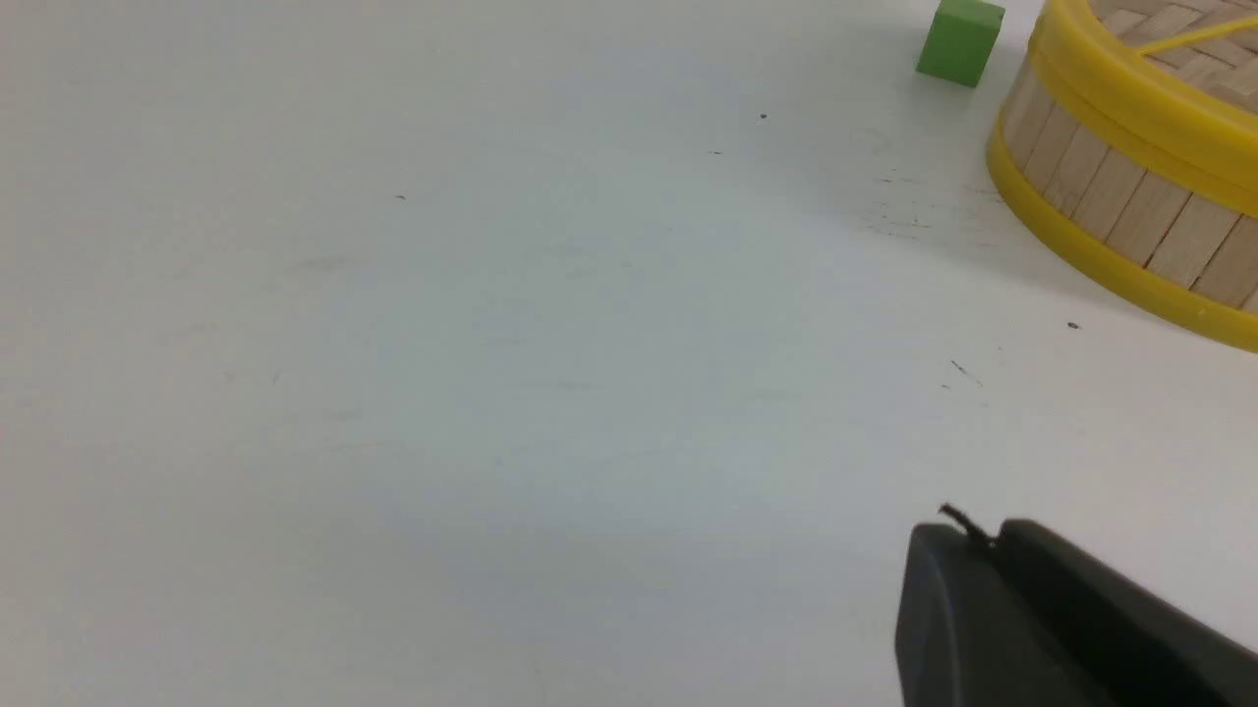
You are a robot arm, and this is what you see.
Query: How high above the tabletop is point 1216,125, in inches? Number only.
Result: 3.0
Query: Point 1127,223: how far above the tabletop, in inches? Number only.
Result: 1.1
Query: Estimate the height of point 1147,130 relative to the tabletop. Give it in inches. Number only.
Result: 2.5
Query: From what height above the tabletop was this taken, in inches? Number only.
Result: 8.3
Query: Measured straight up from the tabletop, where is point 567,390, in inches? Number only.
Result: 0.0
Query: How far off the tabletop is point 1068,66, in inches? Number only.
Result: 2.7
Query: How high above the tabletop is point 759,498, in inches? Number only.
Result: 0.0
